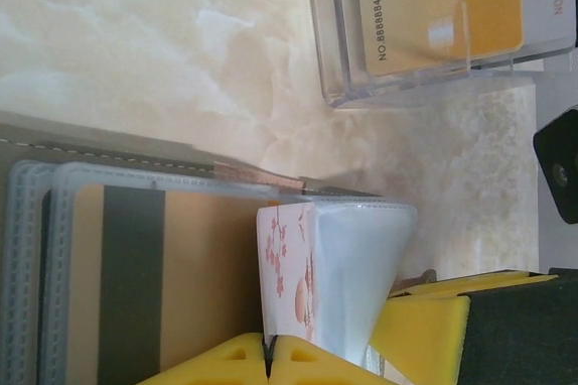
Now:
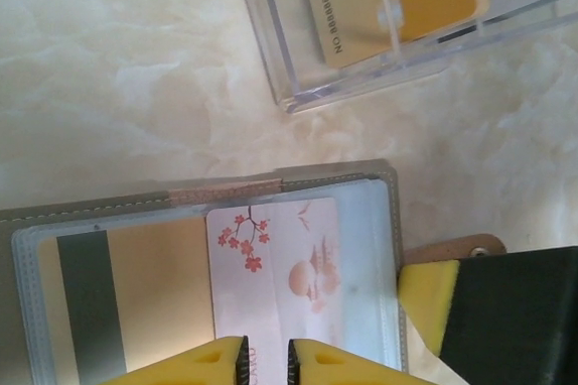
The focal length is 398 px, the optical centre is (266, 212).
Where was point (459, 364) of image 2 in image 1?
moved
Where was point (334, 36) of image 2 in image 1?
[380, 44]
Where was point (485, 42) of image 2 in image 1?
[446, 93]
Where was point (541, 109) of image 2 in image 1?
[471, 159]
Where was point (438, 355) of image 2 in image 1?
moved
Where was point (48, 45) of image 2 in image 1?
out of view
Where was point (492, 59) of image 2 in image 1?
[449, 109]
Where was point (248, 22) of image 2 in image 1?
[308, 8]
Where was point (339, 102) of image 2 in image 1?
[364, 110]
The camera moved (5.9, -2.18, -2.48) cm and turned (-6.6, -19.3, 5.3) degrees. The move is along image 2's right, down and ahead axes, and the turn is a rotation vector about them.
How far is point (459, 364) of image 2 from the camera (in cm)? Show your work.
Match in image 1: it moved, so can't triangulate
Depth by eye ~ 13.6 cm
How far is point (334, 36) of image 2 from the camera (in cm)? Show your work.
Match in image 1: (380, 44)
Lens distortion: small
Without the rotation = (380, 44) rotated by (6.6, 19.3, -5.3) degrees = (538, -69)
Shift in x = 538 - 334 = 204 px
Pixels from centre = 538 - 266 = 272 px
Depth = (focal length * move right - pixels from centre * move ahead) / shift = (398 * 5.9 - 272 * (-2.48)) / 204 = (2348.2 - (-674.56)) / 204 = 3022.76 / 204 = 14.8 cm
